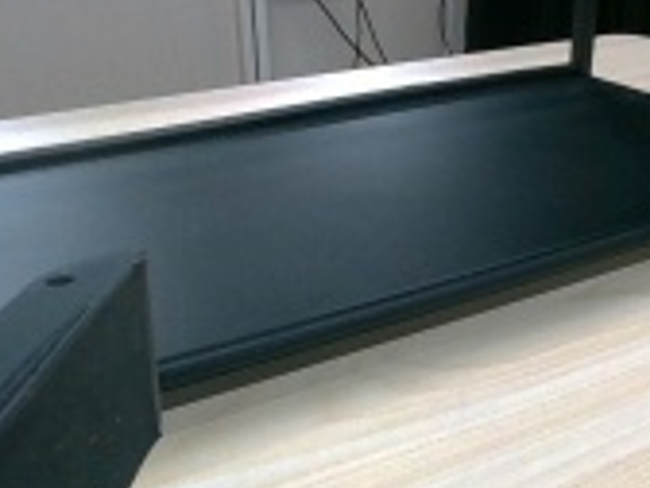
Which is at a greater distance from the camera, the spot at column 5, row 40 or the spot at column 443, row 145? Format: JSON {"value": "spot at column 5, row 40"}
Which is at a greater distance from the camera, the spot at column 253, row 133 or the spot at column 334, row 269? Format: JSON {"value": "spot at column 253, row 133"}
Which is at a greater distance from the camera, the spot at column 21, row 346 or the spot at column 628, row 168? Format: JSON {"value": "spot at column 628, row 168"}
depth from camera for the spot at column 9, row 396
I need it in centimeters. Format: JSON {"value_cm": 7.3}
